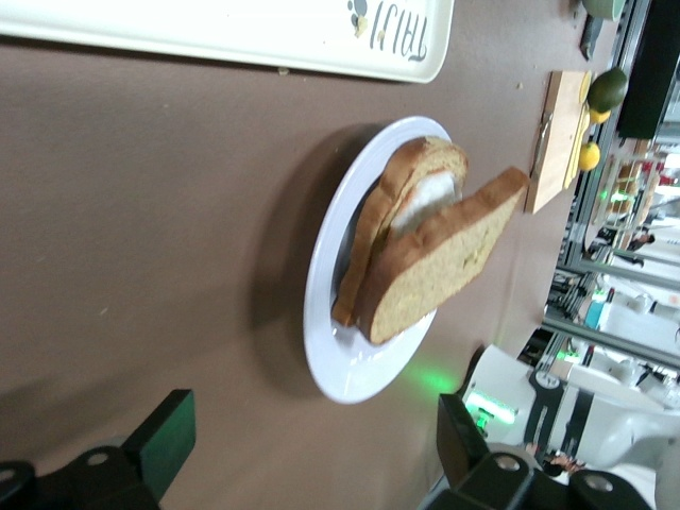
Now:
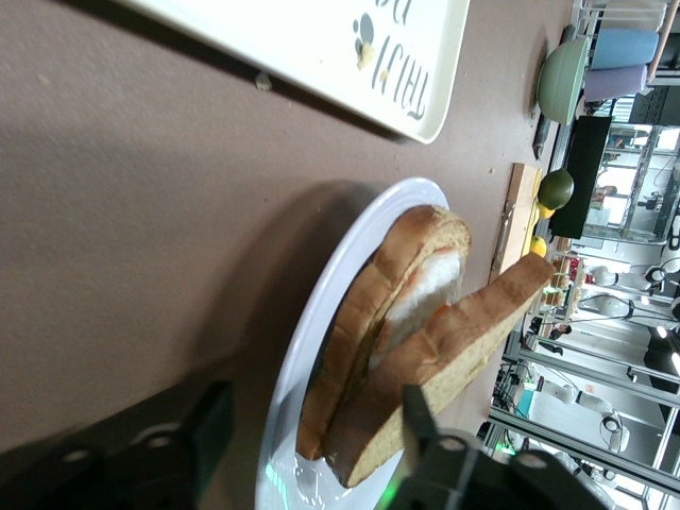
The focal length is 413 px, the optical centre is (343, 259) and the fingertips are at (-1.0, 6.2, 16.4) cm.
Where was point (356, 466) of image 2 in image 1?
[373, 326]
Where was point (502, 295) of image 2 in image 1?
[479, 203]
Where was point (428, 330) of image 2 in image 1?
[417, 231]
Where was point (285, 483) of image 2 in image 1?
[327, 343]
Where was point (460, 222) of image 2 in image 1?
[451, 148]
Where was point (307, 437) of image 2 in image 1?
[342, 312]
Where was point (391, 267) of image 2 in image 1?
[391, 188]
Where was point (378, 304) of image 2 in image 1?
[383, 216]
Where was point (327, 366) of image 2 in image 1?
[353, 263]
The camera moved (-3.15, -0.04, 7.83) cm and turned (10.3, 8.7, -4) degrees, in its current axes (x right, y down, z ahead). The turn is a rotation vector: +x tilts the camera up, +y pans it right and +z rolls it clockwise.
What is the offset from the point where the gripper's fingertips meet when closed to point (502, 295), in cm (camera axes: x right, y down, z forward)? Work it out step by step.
Same point in image 1: (479, 203)
Lens distortion: small
Without the rotation = (479, 203) rotated by (-10.3, -8.7, 4) degrees = (412, 285)
Parallax in x = 412 - 502 = -90 px
Pixels from centre = 412 - 343 = 69 px
Depth = (focal length · move right - pixels from centre · move ahead) / parallax = (413 · (-3.15) - 69 · 7.83) / (-90) = (-1300.95 - 540.27) / (-90) = -1841.22 / (-90) = 20.5 cm
Right of the camera = (x - centre x) · depth / focal length = (502 - 343) · 20.5 / 413 = 7.9 cm
Down from the camera = (y - centre y) · depth / focal length = (295 - 259) · 20.5 / 413 = 1.8 cm
Offset = (right, down, depth) - fingertips = (7.9, 1.8, 20.5) - (-1.0, 6.2, 16.4) = (8.9, -4.4, 4.1) cm
Between the fingers? no
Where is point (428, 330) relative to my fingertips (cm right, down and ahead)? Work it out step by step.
Same point in image 1: (417, 231)
Lens distortion: small
Without the rotation = (417, 231) rotated by (-10.3, -8.7, 4) degrees = (353, 308)
Parallax in x = 353 - 428 = -75 px
Pixels from centre = 353 - 343 = 10 px
Depth = (focal length · move right - pixels from centre · move ahead) / parallax = (413 · (-3.15) - 10 · 7.83) / (-75) = (-1300.95 - 78.3) / (-75) = -1379.25 / (-75) = 18.4 cm
Right of the camera = (x - centre x) · depth / focal length = (428 - 343) · 18.4 / 413 = 3.8 cm
Down from the camera = (y - centre y) · depth / focal length = (330 - 259) · 18.4 / 413 = 3.2 cm
Offset = (right, down, depth) - fingertips = (3.8, 3.2, 18.4) - (-1.0, 6.2, 16.4) = (4.8, -3.0, 2.0) cm
Between the fingers? no
